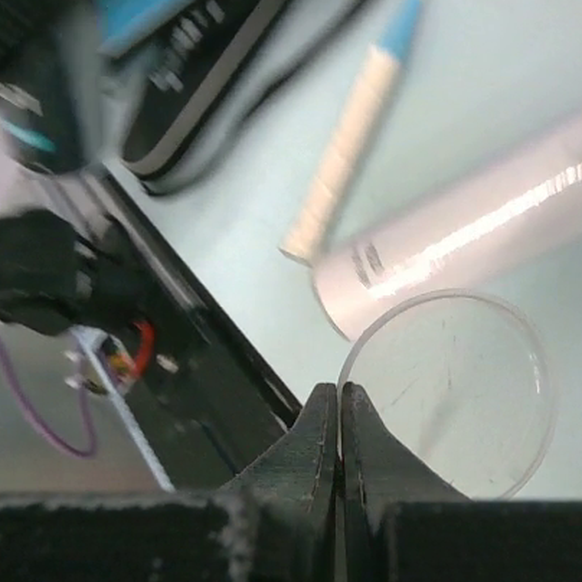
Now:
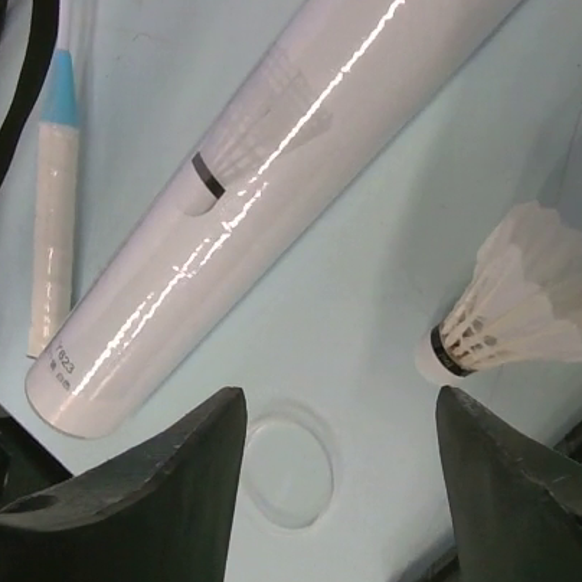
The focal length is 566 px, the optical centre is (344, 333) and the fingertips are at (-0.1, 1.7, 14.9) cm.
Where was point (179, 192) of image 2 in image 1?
[565, 133]
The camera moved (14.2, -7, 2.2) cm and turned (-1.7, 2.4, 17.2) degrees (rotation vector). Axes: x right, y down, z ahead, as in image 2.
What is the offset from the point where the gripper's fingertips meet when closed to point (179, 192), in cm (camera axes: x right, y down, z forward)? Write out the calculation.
Match in image 1: (565, 133)
Lens distortion: small
Corrected for the turn = (565, 133) rotated by (1.7, -2.4, -17.2) degrees = (470, 64)
Disparity in x = 470 - 179 = 291 px
Pixels from centre = 470 - 344 = 126 px
Depth = (focal length * move right - pixels from centre * move ahead) / disparity = (566 * 14.2 - 126 * 2.2) / 291 = (8037.2 - 277.2) / 291 = 7760 / 291 = 26.7 cm
Right of the camera = (x - centre x) * depth / focal length = (179 - 344) * 26.7 / 566 = -7.8 cm
Down from the camera = (y - centre y) * depth / focal length = (192 - 333) * 26.7 / 566 = -6.7 cm
Offset = (right, down, depth) - fingertips = (-7.8, -6.7, 26.7) - (-0.1, 1.7, 14.9) = (-7.7, -8.4, 11.8) cm
Would closing now pinch that exact spot? no
